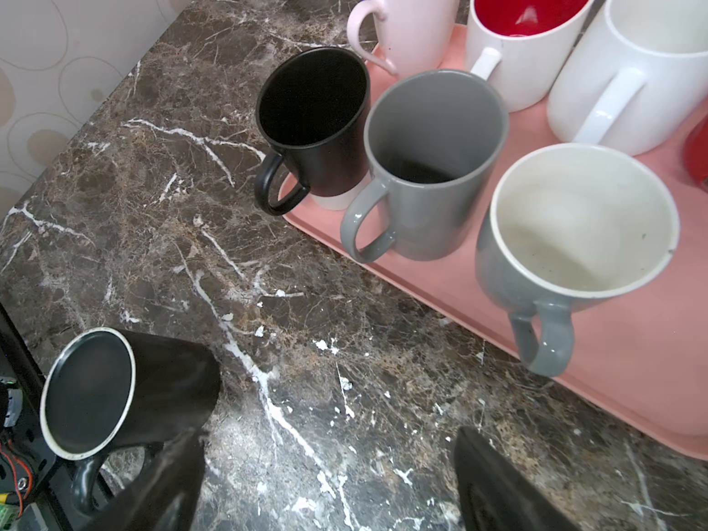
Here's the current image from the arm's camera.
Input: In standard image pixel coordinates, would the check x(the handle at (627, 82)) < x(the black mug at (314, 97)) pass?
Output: No
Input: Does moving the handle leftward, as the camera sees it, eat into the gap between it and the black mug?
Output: Yes
